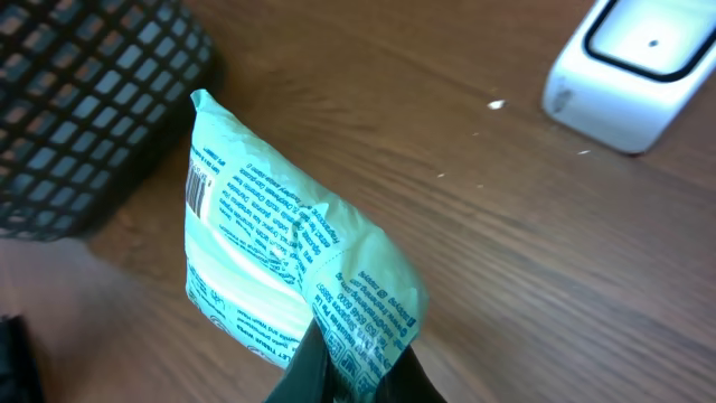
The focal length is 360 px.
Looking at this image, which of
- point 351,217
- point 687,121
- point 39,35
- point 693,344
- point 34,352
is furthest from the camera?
point 34,352

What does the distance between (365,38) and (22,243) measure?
606mm

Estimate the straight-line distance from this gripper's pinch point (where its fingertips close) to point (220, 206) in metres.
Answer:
0.05

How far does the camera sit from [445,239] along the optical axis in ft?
1.07

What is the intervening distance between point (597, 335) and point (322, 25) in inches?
18.18

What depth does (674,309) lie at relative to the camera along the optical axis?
9.89 inches

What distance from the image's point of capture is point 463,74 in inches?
15.01

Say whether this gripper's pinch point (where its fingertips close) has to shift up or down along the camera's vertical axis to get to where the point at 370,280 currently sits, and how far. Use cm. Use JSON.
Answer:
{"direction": "up", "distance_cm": 1.7}

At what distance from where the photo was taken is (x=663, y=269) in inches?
10.29

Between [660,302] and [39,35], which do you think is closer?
[660,302]

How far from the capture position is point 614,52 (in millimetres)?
265

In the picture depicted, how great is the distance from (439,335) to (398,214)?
0.11m

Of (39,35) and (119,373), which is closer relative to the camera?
(39,35)

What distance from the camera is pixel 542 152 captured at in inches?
12.72

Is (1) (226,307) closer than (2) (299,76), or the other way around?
(1) (226,307)

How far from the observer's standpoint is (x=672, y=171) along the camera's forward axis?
281mm

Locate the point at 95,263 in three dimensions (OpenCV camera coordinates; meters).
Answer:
(-0.349, 0.086, 0.484)

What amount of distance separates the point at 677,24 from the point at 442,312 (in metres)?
0.27

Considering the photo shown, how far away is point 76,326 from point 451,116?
0.52m

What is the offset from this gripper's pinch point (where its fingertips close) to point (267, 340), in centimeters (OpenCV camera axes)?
(-2.5, 0.6, 0.9)

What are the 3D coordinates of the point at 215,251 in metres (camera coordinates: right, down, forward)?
(-0.041, 0.015, 0.106)

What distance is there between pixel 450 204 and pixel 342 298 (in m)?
0.28

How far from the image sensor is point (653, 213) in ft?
0.91

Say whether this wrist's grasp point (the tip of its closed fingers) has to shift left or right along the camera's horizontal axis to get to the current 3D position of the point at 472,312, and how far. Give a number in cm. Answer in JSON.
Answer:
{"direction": "right", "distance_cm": 9.7}

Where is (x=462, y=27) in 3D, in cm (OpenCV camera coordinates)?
(12.1, -19.3, 40.4)

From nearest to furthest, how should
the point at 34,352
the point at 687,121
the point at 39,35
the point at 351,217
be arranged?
the point at 351,217 < the point at 687,121 < the point at 39,35 < the point at 34,352

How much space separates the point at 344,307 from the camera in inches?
2.99
